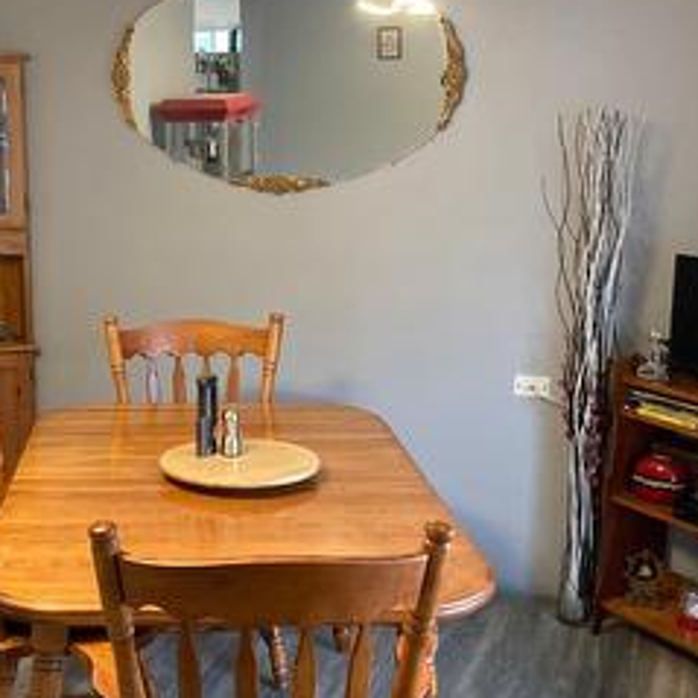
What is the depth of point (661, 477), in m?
3.26
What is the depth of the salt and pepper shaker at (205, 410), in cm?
247.9
